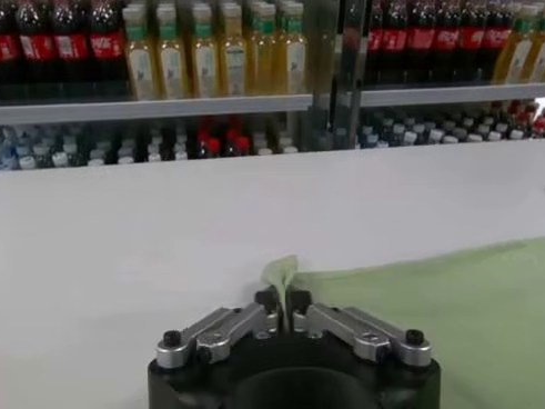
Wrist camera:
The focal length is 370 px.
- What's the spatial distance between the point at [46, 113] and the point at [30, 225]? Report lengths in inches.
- Approx. 25.8 inches
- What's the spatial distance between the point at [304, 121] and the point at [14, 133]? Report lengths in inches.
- Approx. 32.4 inches
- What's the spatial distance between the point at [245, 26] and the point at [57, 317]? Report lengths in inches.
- Approx. 32.7 inches
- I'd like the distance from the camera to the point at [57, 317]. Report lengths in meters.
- Approx. 0.204 meters
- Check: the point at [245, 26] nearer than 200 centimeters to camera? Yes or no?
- Yes
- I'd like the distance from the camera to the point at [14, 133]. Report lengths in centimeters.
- Approx. 101.6 centimeters
